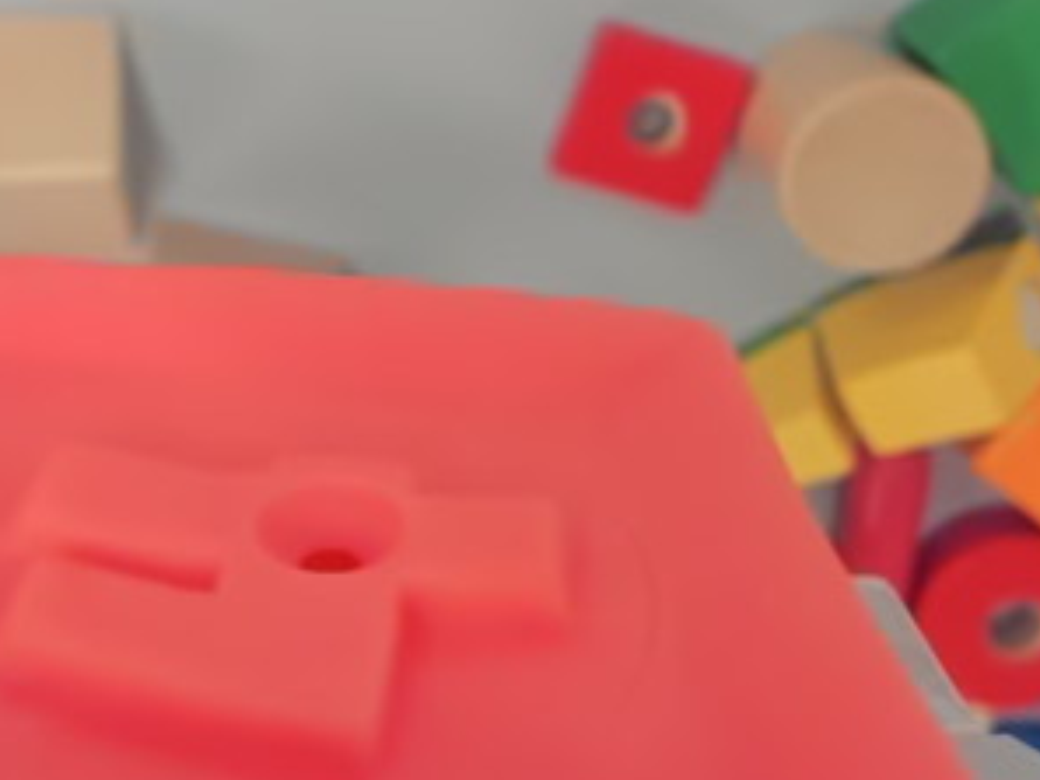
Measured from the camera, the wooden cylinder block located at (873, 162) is 36.4 cm away.
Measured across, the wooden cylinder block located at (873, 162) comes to 5.2 cm.
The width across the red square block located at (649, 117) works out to 3.7 cm.
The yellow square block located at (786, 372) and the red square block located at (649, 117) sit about 6.6 cm from each other.
